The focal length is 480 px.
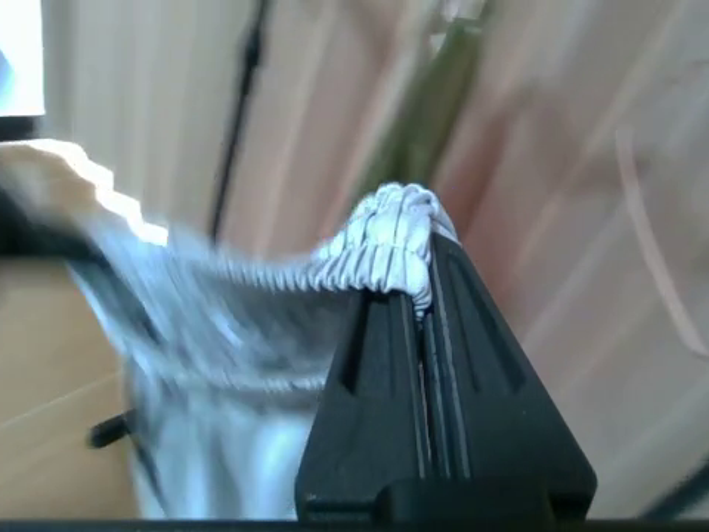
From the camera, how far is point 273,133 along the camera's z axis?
848 mm

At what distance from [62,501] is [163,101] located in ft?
2.545

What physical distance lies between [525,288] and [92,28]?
3.434 ft

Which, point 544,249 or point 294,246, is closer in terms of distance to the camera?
point 544,249

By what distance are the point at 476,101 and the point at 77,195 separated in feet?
3.899

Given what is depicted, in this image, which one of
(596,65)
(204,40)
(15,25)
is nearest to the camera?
(596,65)

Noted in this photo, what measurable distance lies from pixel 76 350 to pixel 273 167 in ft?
1.991

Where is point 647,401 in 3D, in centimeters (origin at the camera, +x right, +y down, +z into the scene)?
(41.1, 18.9, 64.3)

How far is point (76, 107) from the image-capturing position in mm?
1205

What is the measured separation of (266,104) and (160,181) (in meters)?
0.415

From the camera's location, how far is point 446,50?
0.634m

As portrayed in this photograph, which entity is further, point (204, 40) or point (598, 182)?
point (204, 40)

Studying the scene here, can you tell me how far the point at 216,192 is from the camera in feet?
3.346

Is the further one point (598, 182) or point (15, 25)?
point (15, 25)

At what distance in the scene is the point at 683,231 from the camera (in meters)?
0.545

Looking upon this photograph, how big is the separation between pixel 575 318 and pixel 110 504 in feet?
2.780

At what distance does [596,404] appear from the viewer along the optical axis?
68.8 cm

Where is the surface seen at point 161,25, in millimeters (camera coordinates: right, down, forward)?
(-366, -458, 926)

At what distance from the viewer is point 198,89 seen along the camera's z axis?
92.7cm

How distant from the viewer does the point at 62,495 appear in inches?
33.60

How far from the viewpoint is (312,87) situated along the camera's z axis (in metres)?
0.756

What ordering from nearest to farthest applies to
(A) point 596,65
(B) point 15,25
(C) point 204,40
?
(A) point 596,65
(C) point 204,40
(B) point 15,25

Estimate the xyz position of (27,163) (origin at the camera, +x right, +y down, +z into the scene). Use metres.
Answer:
(-0.966, -0.304, 1.452)
